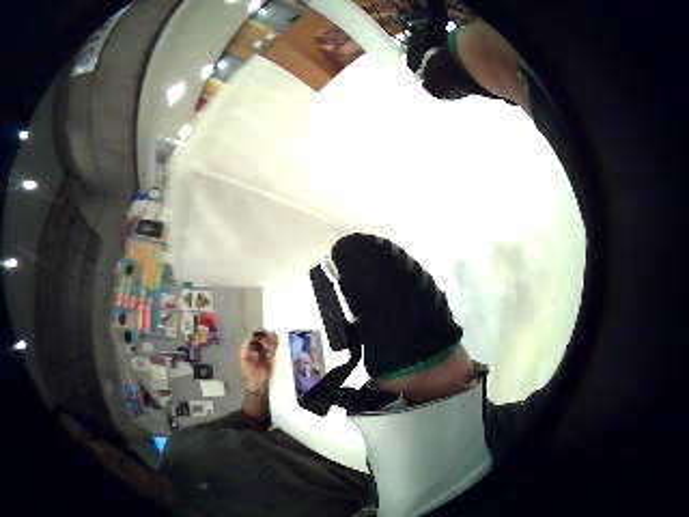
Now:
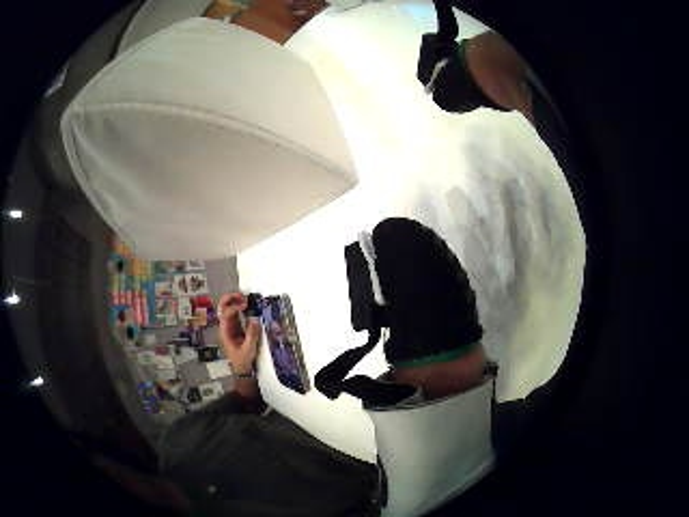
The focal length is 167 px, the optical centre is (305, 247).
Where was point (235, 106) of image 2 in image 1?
[322, 199]
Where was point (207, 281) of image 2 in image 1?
[215, 301]
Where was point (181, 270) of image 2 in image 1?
[190, 285]
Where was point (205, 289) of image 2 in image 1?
[210, 308]
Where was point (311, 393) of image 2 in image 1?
[328, 415]
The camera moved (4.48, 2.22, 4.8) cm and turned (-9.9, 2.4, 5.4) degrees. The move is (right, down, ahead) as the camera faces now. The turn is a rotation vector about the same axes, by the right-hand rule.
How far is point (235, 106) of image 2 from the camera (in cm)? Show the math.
In image 1: (322, 199)
Lens distortion: too large to triangulate
Depth ≈ 7.4 cm
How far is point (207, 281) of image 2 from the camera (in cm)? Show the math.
In image 1: (215, 301)
Lens distortion: too large to triangulate
Depth ≈ 204.3 cm
